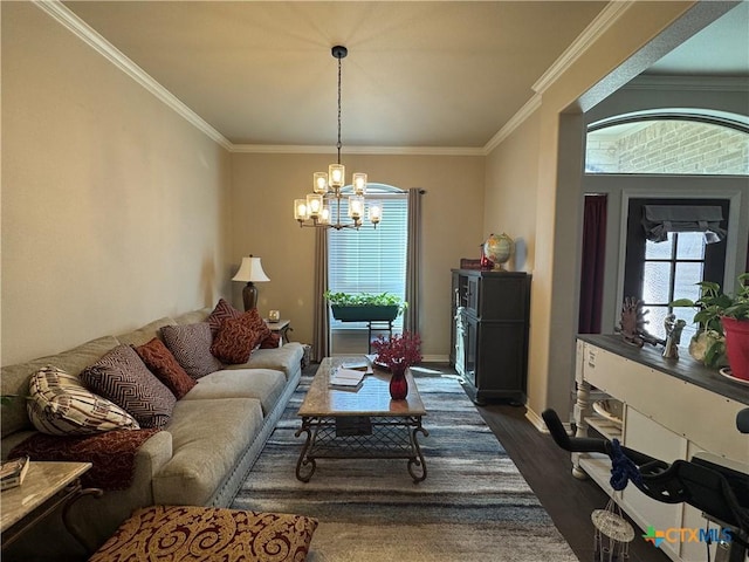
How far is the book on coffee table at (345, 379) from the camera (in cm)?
285.1
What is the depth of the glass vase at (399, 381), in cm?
253.5
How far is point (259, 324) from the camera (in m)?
3.73
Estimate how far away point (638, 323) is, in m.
2.16
